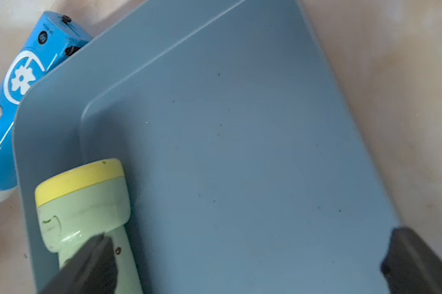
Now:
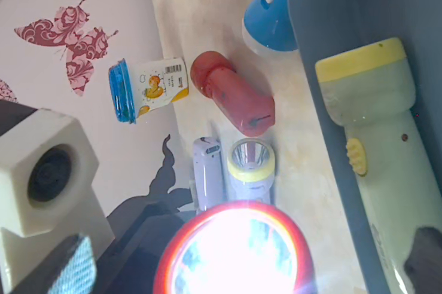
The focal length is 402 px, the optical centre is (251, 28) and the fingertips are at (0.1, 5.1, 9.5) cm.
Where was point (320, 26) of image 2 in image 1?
[44, 152]
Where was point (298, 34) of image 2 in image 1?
[19, 164]
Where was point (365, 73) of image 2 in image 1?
[88, 188]
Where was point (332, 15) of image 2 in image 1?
[57, 142]
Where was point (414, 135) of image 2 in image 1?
[127, 249]
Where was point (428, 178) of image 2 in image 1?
[137, 290]
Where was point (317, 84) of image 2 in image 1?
[35, 211]
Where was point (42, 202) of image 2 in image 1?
out of view
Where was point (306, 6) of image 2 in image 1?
[31, 134]
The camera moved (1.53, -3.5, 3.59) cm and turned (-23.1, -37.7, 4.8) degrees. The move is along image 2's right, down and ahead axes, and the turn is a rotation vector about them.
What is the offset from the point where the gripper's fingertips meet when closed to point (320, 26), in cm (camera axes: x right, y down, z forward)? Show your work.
In image 1: (44, 152)
Lens distortion: small, but non-square pixels can throw off triangulation
Depth ≈ 24.3 cm
Right of the camera = (x − centre x) × depth / focal length = (320 − 251) × 24.3 / 402 = 4.2 cm
Down from the camera = (y − centre y) × depth / focal length = (26 − 28) × 24.3 / 402 = -0.1 cm
From the fingertips = (right, down, depth) − fingertips = (4.2, -0.1, 24.3) − (0.1, 5.1, 9.5) = (4.1, -5.2, 14.8) cm
Would the fingertips close on that exact spot? no
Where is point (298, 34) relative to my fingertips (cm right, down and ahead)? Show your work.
In image 1: (19, 164)
Lens distortion: small, but non-square pixels can throw off triangulation
Depth ≈ 24.0 cm
Right of the camera = (x − centre x) × depth / focal length = (298 − 251) × 24.0 / 402 = 2.8 cm
Down from the camera = (y − centre y) × depth / focal length = (34 − 28) × 24.0 / 402 = 0.4 cm
From the fingertips = (right, down, depth) − fingertips = (2.8, 0.4, 24.0) − (0.1, 5.1, 9.5) = (2.7, -4.7, 14.5) cm
Would the fingertips close on that exact spot? no
